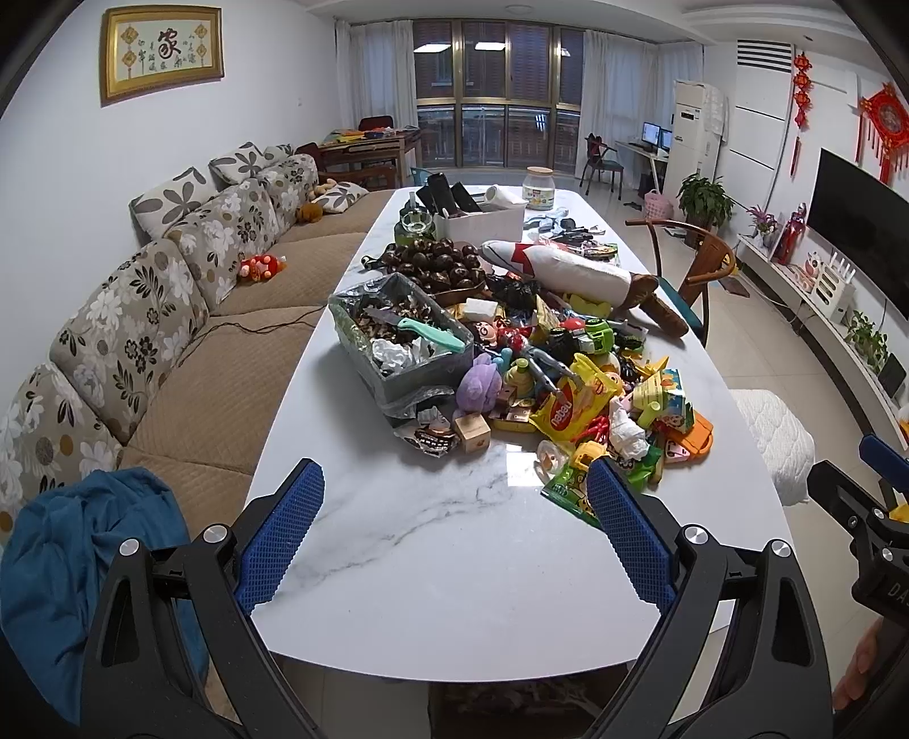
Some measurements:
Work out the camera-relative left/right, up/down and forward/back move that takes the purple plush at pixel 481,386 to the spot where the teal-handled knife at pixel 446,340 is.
0.044 m left, then 0.058 m up, then 0.011 m forward.
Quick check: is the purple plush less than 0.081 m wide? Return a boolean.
True
